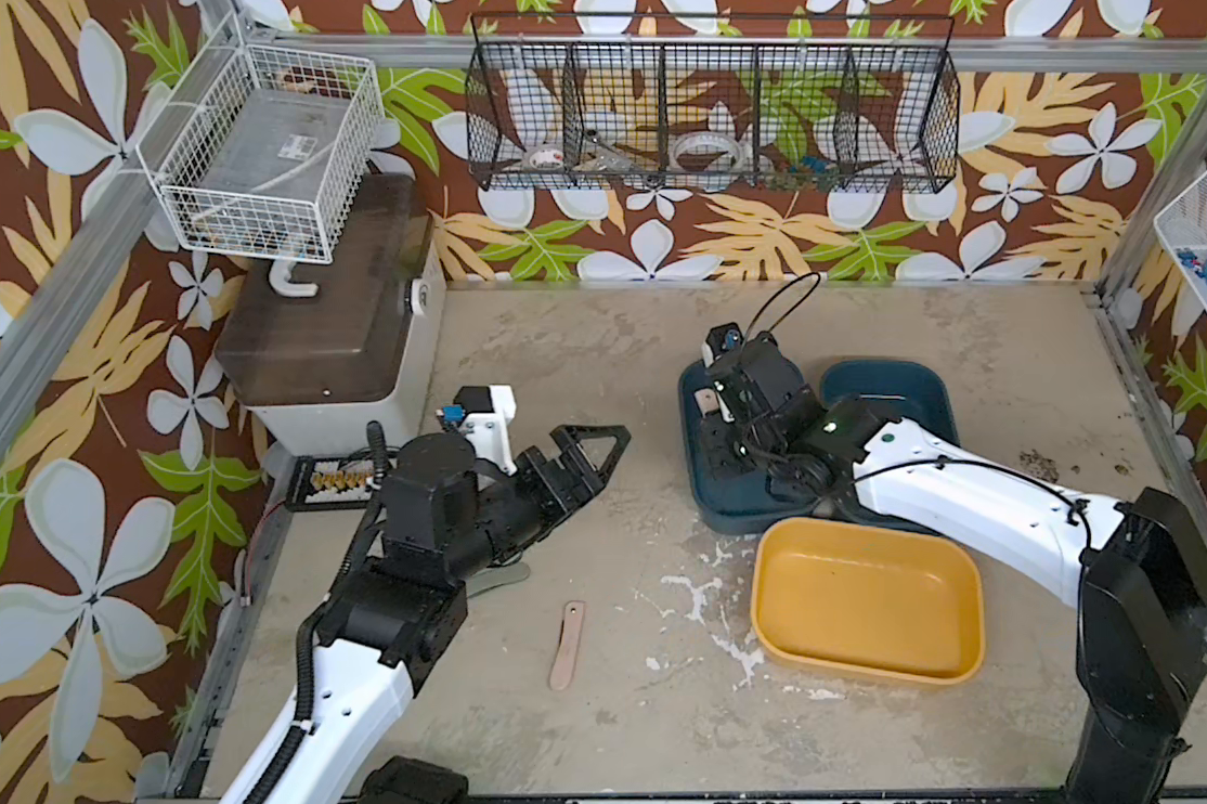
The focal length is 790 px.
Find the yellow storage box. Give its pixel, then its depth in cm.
(894, 605), 89.9 cm
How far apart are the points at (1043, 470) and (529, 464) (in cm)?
69.6
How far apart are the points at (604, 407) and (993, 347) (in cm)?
57.2
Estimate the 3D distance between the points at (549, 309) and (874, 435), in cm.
70.4
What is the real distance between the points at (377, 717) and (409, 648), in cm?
4.4
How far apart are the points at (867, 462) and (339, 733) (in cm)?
39.3
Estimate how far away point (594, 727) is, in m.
0.83
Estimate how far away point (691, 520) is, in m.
0.97
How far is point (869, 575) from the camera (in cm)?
92.7
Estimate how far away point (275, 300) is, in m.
0.93
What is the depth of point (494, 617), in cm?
90.1
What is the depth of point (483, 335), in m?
1.17
